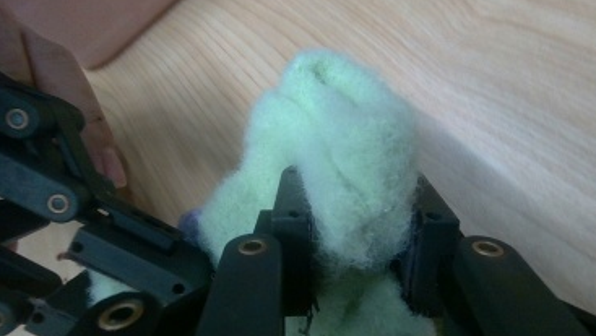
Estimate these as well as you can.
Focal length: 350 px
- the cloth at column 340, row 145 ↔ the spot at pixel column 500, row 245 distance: 0.039 meters
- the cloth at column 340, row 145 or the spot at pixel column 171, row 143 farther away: the spot at pixel column 171, row 143
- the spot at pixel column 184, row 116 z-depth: 0.197 meters
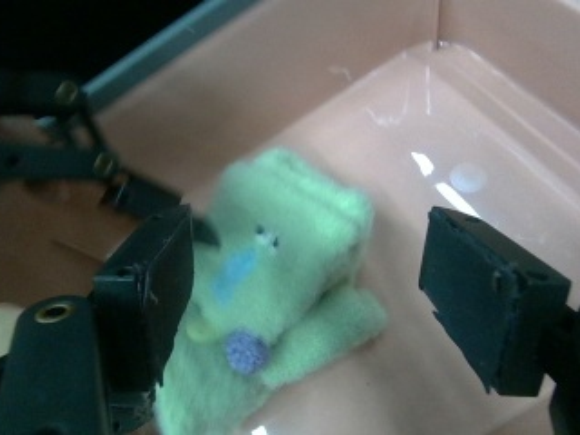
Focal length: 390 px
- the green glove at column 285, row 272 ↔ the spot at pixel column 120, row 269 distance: 0.081 meters
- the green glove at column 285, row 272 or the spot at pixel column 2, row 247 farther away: the spot at pixel column 2, row 247
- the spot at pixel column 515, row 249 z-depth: 0.082 meters
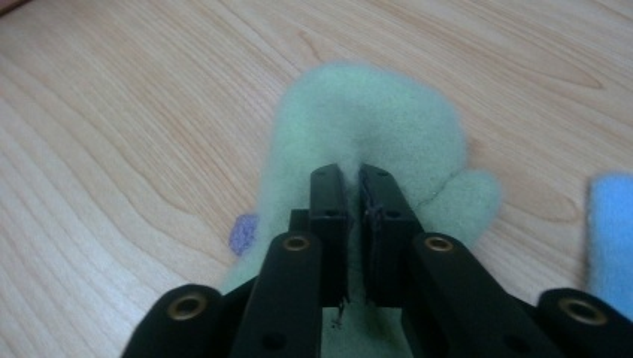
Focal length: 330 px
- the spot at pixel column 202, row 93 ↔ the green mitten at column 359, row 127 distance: 0.078 meters
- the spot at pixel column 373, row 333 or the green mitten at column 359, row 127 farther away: the green mitten at column 359, row 127
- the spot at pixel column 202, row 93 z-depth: 0.143 meters
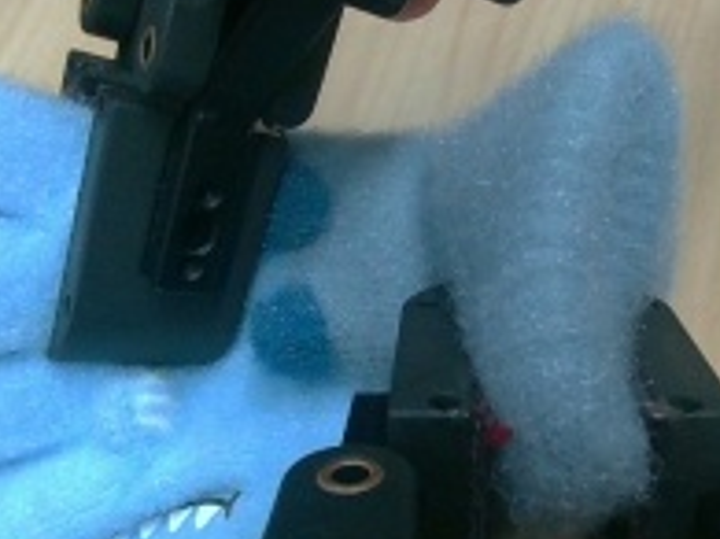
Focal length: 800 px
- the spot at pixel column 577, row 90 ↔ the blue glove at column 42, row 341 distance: 0.087 meters
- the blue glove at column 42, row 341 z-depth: 0.126 meters
